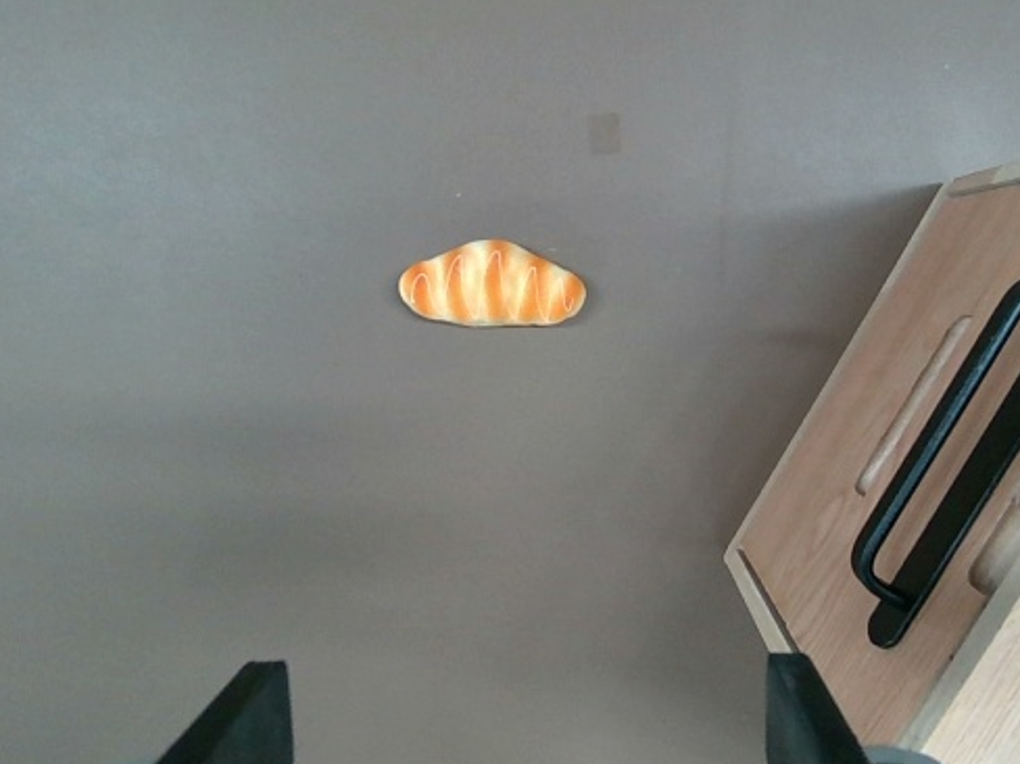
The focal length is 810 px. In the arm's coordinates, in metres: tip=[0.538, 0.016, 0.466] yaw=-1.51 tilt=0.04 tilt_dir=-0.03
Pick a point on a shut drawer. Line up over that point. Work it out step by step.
Shut drawer: at (910, 468)
Spot straight below the gripper: (562, 364)
Offset right in the image: about 0.174 m
Offset up in the image: about -0.026 m
Image right, in the arm's axes = (cos(yaw), sin(yaw)) = (cos(-1.51), sin(-1.51)) = (0.061, -0.998)
Image up, in the arm's axes = (-sin(yaw), cos(yaw)) = (0.998, 0.061)
Move = offset right * image right + offset up * image up = 0.174 * (0.061, -0.998) + (-0.026) * (0.998, 0.061) = (-0.015, -0.175) m
Goal = tip + move = (0.538, 0.016) + (-0.015, -0.175) = (0.523, -0.159) m
Distance to move = sqrt((-0.015)^2 + (-0.175)^2) = 0.176 m
Lined up already (within 0.02 m)? 0.176 >= 0.02, so no
